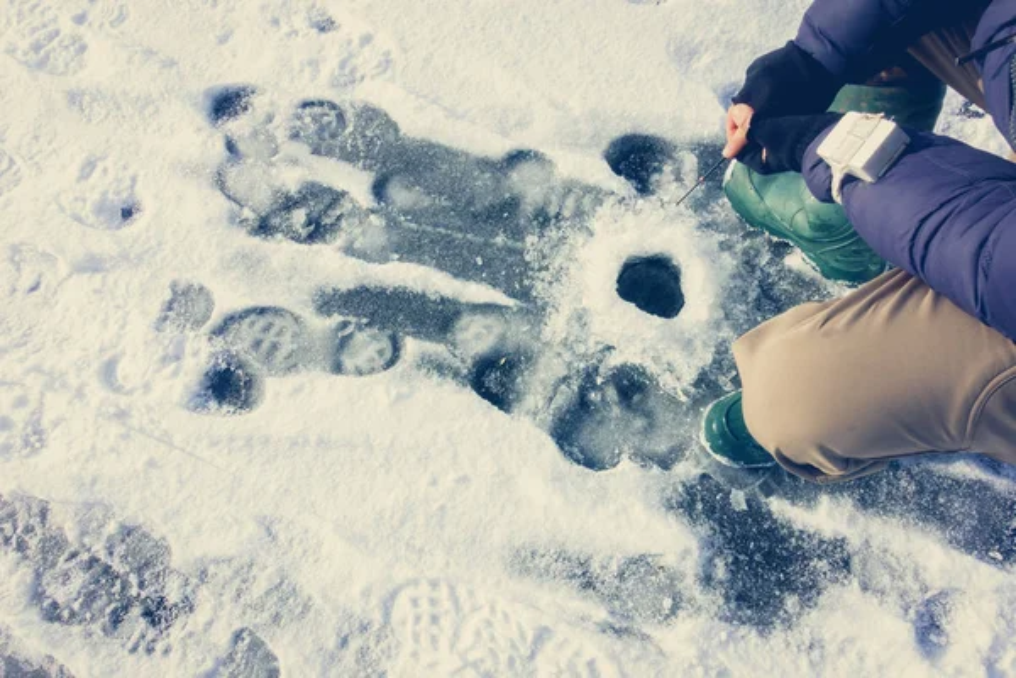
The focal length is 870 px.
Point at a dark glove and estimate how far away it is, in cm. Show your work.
Pixel: (788, 83)
Edge pixels: (742, 87), (842, 82)
Span in pixels = √((842 - 742)² + (87 - 82)²) = 100 px
True span ≈ 14.0 cm
Depth = focal length · true span / span in pixels = 870 · 14.0 / 100 = 121.8 cm
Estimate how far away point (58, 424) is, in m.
1.417
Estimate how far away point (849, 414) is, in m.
1.071
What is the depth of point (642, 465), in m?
1.404
